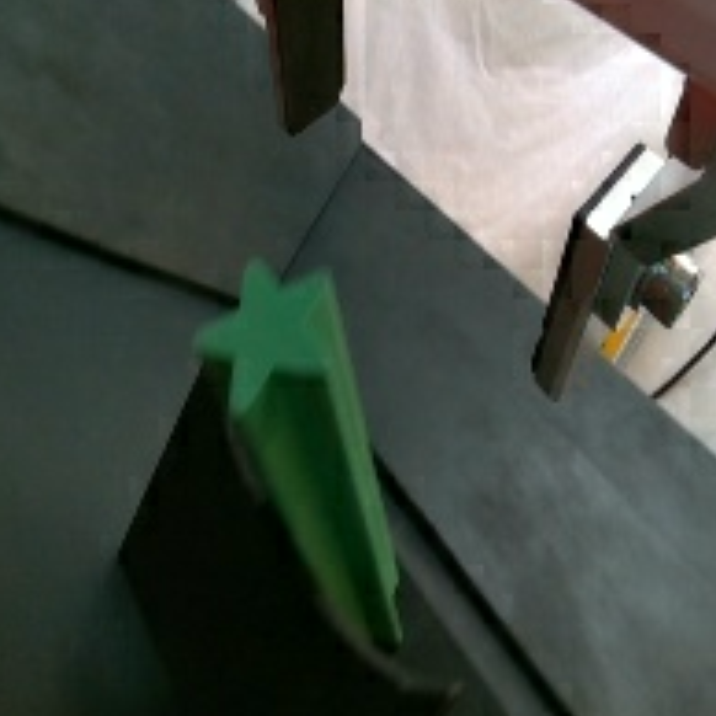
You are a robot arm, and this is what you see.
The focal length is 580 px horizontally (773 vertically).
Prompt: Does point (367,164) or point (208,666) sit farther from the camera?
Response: Point (367,164)

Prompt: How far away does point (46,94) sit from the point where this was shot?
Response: Roughly 0.366m

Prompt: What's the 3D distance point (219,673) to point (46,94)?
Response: Roughly 0.309m

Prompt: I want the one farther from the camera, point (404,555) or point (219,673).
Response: Point (404,555)

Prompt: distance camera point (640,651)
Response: Roughly 0.347m

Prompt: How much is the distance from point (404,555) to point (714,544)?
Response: Roughly 0.212m

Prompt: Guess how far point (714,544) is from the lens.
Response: Roughly 0.381m

